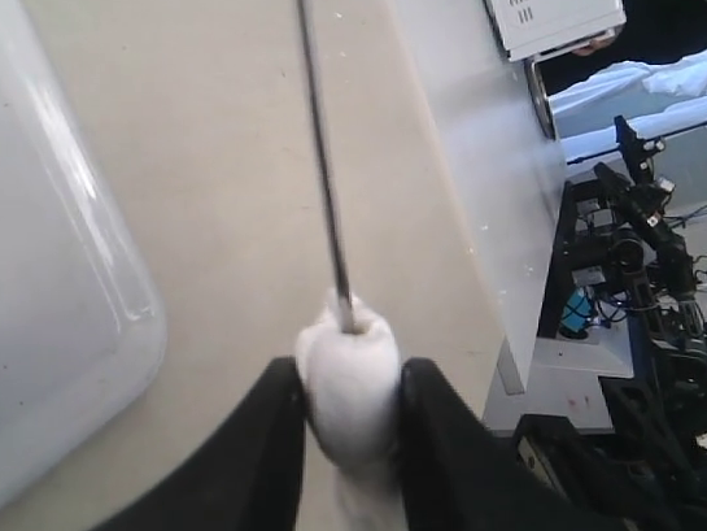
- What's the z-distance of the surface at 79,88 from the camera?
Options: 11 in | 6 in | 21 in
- 11 in
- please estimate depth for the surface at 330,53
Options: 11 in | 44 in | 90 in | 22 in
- 22 in
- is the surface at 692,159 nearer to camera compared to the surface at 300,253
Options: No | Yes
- No
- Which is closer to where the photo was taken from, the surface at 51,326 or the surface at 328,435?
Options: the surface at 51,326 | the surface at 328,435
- the surface at 328,435
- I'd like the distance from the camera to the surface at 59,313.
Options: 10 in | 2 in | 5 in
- 10 in
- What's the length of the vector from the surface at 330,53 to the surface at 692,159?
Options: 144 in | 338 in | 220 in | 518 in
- 144 in
